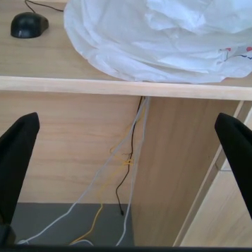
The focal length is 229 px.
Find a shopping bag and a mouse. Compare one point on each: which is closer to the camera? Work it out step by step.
Shopping bag: at (176, 33), depth ≈ 21.9 cm
Mouse: at (29, 24), depth ≈ 37.8 cm
Compare the depths: 21.9 < 37.8
Closer: shopping bag
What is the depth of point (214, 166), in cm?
38.0
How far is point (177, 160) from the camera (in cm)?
52.8
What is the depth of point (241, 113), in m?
0.312
